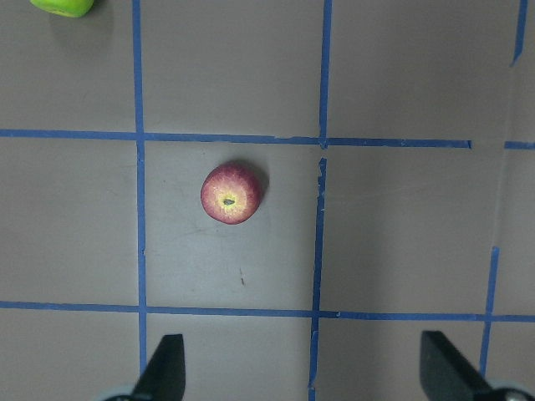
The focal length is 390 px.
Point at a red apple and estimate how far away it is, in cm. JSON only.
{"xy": [231, 192], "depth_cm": 45.2}
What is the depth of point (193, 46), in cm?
48.9
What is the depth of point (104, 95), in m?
0.499
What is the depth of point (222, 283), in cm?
53.4
